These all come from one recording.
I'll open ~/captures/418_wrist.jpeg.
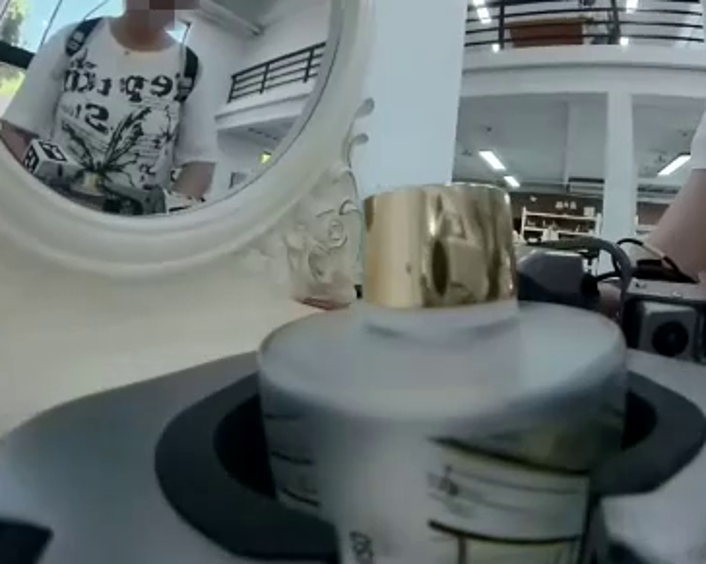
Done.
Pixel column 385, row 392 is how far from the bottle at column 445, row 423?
14 mm

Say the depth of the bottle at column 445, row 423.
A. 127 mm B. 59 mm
B. 59 mm

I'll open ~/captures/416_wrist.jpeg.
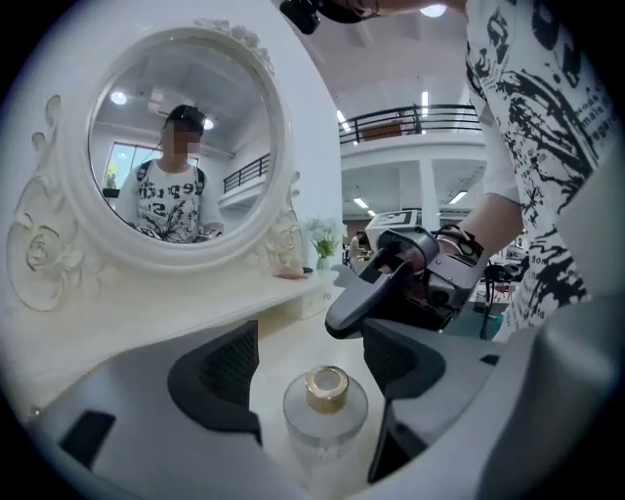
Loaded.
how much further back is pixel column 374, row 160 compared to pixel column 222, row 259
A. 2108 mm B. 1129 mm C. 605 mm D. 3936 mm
A. 2108 mm

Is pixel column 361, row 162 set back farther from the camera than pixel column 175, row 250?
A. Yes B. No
A. Yes

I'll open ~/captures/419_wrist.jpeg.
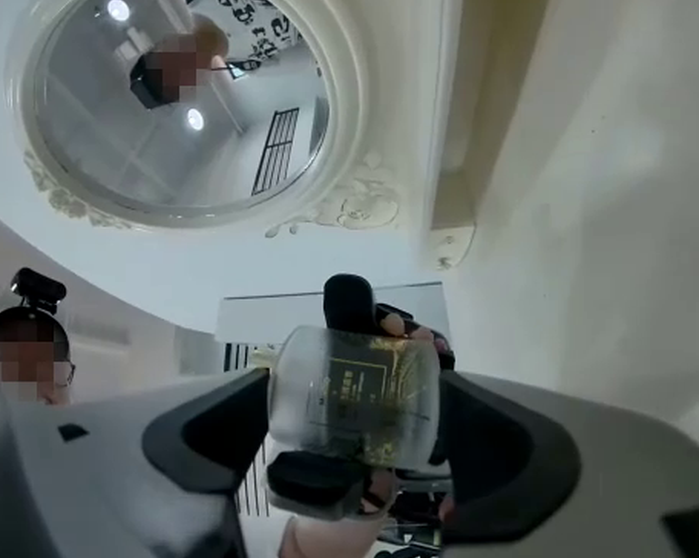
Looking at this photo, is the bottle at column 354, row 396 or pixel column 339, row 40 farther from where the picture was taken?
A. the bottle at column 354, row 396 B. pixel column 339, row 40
B. pixel column 339, row 40

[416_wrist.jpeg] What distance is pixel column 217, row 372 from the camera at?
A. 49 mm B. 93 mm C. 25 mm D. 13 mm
A. 49 mm

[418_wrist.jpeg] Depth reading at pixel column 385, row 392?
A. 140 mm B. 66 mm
B. 66 mm

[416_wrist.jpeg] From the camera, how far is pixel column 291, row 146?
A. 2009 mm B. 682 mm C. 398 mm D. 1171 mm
C. 398 mm

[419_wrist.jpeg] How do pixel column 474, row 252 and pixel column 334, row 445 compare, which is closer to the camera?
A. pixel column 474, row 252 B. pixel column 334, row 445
B. pixel column 334, row 445

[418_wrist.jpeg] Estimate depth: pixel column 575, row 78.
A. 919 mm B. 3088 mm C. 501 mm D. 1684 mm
D. 1684 mm

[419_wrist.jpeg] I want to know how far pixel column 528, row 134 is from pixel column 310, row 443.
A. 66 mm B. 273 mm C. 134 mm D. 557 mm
B. 273 mm

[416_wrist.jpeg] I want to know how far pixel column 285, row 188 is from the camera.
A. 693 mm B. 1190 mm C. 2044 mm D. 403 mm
D. 403 mm

